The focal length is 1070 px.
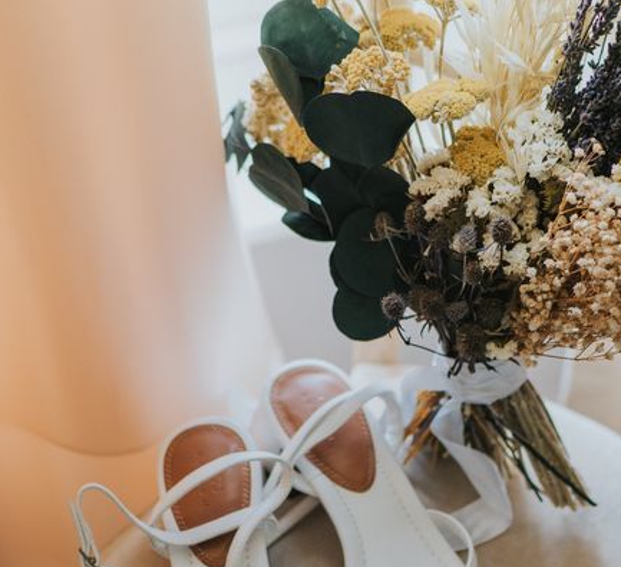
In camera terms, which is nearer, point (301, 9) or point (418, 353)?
point (301, 9)

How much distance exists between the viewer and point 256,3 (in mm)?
1109

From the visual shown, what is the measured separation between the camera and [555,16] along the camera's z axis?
64 cm

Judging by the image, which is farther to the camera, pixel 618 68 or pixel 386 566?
pixel 386 566

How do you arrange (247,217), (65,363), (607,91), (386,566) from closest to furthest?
(607,91) → (386,566) → (65,363) → (247,217)

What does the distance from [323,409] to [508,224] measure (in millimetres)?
247

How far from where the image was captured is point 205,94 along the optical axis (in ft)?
2.77

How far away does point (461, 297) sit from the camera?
689mm

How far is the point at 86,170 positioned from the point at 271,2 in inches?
14.2

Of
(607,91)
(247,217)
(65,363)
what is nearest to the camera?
(607,91)

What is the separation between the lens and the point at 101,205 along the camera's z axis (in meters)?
0.86

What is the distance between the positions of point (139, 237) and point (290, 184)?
0.21 meters

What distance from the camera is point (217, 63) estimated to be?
3.75 ft

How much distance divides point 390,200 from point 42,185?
0.96ft

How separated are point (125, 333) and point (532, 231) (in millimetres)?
405

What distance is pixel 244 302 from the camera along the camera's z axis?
100cm

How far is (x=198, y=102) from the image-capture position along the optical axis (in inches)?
33.3

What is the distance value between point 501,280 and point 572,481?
22 centimetres

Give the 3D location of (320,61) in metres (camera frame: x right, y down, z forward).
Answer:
(0.01, -0.15, 0.71)

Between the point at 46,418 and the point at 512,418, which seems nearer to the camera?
the point at 512,418

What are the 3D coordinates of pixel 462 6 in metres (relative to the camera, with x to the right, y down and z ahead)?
(0.10, -0.18, 0.70)

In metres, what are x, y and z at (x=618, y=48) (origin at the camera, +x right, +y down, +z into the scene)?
(0.18, -0.14, 0.62)

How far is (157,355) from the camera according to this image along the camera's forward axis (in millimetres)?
951
